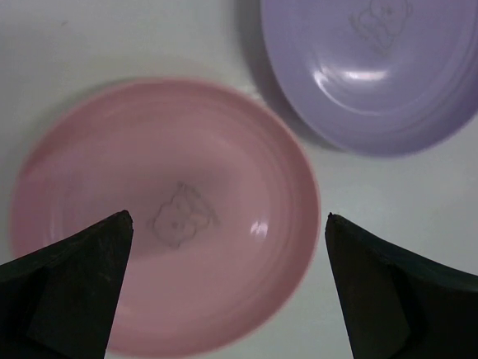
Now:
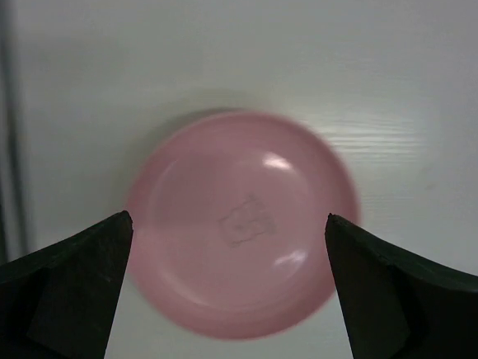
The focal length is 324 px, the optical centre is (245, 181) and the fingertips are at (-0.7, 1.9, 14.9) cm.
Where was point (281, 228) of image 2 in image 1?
[227, 215]
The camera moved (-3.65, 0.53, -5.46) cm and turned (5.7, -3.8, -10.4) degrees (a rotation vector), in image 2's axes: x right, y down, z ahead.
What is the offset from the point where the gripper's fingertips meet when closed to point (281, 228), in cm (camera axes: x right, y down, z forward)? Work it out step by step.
Same point in image 1: (227, 215)
Lens distortion: small
With the camera's turn undone = (227, 215) rotated by (-5.7, 3.8, 10.4) degrees = (239, 246)
Shift in x = 239 - 281 = -42 px
Pixels from centre = 239 - 245 = -6 px
Depth = (focal length * move right - pixels from centre * move ahead) / shift = (324 * (-3.65) - (-6) * (-5.46)) / (-42) = (-1182.6 - 32.76) / (-42) = -1215.36 / (-42) = 28.9 cm
Right of the camera = (x - centre x) * depth / focal length = (281 - 245) * 28.9 / 324 = 3.2 cm
Down from the camera = (y - centre y) * depth / focal length = (228 - 181) * 28.9 / 324 = 4.2 cm
From the fingertips = (right, down, depth) - fingertips = (3.2, 4.2, 28.9) - (-0.7, 1.9, 14.9) = (3.9, 2.3, 14.0) cm
Between the fingers? no
